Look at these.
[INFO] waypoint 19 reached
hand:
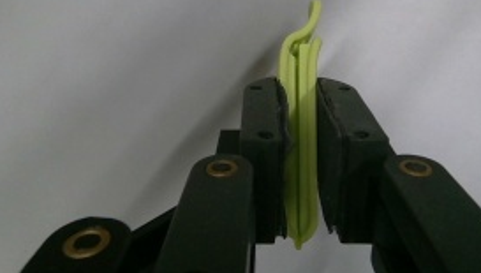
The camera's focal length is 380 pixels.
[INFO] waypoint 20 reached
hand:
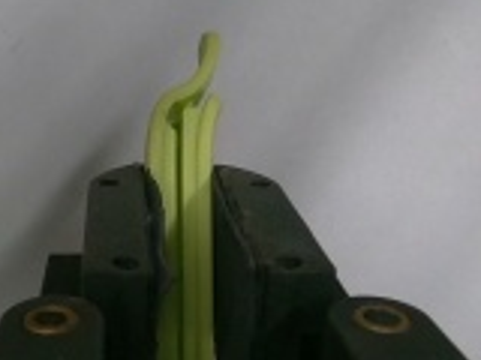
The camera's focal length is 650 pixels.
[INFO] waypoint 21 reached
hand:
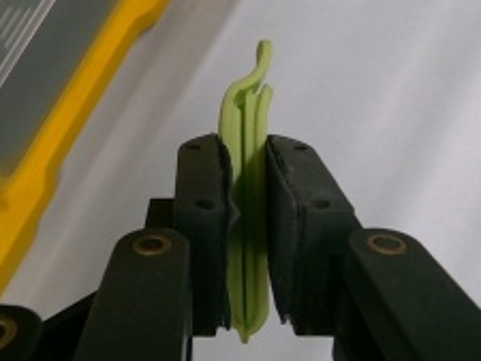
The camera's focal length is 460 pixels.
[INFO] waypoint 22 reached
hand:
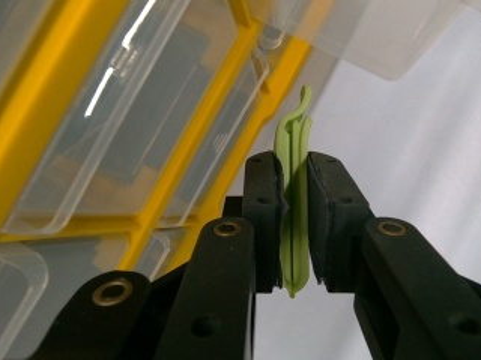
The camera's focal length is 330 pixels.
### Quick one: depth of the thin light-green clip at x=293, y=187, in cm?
10.2 centimeters.

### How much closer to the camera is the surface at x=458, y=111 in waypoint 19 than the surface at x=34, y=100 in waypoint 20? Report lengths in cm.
2.4 centimeters.

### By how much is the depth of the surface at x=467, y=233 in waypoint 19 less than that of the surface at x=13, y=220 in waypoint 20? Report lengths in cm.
8.4 centimeters.

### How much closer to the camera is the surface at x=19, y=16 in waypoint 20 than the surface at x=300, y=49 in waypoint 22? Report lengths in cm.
11.0 centimeters.

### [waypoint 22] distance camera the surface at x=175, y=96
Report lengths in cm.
15.5 centimeters.

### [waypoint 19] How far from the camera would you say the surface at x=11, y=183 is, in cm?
13.0 centimeters.

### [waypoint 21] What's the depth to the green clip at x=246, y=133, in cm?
9.8 centimeters.

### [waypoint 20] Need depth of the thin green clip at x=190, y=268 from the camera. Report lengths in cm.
9.9 centimeters.

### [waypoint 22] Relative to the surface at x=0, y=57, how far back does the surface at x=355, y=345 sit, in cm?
16.4 centimeters.

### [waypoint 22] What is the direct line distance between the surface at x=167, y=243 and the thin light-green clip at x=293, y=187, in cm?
12.0 centimeters.

